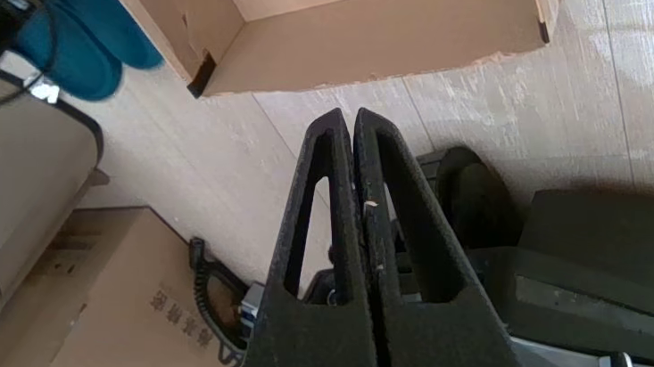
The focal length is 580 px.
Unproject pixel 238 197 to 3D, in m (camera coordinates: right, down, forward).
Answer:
(-0.151, 0.022, 0.979)

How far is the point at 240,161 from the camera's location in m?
0.900

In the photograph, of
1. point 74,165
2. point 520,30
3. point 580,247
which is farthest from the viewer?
point 74,165

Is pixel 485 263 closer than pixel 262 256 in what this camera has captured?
Yes

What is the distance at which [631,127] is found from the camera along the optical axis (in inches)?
22.11

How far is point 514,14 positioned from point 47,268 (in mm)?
1007

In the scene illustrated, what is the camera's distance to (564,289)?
47.1cm

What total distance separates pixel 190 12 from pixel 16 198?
1.602ft

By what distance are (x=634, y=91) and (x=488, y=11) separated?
0.188 meters

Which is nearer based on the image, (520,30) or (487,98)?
(520,30)

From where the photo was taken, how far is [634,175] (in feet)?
1.994

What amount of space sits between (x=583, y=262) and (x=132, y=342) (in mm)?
816

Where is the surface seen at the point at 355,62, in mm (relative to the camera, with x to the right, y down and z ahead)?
(24, -102, 476)

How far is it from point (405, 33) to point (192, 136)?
507mm

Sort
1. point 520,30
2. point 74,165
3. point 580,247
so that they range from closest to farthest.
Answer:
point 520,30 < point 580,247 < point 74,165

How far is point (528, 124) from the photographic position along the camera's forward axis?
0.605 meters

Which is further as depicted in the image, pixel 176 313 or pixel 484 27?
pixel 176 313

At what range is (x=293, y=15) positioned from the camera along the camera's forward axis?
58.1 centimetres

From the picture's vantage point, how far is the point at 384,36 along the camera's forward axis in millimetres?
482

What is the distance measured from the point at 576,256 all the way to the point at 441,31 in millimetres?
244

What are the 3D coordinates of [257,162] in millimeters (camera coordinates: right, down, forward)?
(-108, -34, 885)

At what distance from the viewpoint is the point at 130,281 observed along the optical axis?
3.485 feet

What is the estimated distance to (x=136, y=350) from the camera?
105.6 cm
